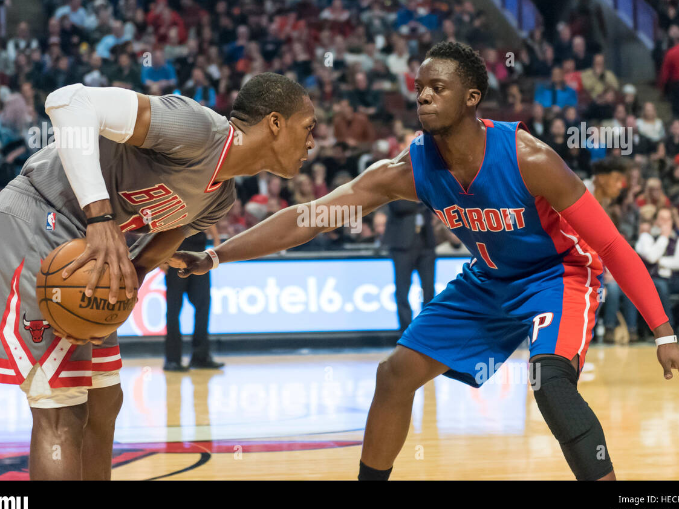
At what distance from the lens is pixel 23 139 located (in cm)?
1023

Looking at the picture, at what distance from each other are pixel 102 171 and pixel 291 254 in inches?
239

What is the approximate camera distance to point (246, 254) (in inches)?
142

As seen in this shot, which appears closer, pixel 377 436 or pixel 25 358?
pixel 25 358

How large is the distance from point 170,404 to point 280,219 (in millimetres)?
3289

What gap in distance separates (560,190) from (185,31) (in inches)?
433

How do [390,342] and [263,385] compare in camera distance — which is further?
[390,342]

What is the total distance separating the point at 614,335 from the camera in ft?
32.9

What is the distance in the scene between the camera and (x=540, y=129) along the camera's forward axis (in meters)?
11.8

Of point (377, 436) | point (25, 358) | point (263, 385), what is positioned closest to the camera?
point (25, 358)

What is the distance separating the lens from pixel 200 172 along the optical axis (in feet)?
10.1

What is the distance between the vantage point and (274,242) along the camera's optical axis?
3618mm

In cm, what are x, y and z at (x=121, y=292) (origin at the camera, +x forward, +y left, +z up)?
(276, 66, -12)

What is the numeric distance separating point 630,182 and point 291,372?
5.21 metres

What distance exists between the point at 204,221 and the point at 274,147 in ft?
1.85

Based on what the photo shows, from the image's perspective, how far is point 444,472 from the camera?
15.0ft

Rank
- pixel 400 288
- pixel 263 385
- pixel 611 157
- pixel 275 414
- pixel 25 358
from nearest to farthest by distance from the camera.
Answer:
pixel 25 358 < pixel 275 414 < pixel 263 385 < pixel 400 288 < pixel 611 157

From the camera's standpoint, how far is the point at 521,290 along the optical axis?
3366 millimetres

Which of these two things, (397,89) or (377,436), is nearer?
(377,436)

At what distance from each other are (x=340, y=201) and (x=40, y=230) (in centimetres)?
116

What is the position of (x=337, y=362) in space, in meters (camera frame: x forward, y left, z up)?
(8.78, 0.02, -1.03)

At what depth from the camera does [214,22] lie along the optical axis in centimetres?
1355

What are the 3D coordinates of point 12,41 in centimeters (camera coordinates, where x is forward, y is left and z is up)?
(1203, 432, 282)
